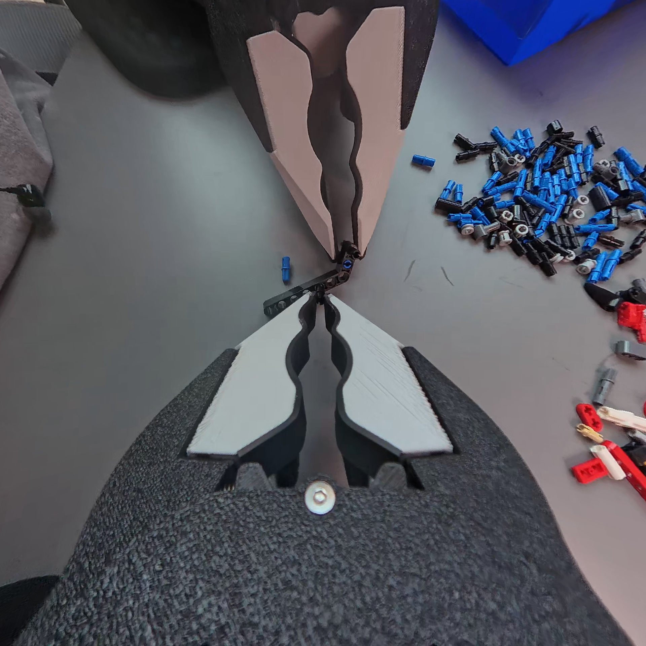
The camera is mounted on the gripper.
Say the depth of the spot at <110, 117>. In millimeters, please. 198 millimeters.
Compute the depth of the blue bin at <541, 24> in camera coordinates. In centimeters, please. 19 centimeters.
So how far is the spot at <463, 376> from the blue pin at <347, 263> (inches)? 4 inches.
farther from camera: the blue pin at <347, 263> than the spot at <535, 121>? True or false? False.
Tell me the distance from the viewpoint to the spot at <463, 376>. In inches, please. 6 inches.
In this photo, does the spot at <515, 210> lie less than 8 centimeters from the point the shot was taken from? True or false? False.
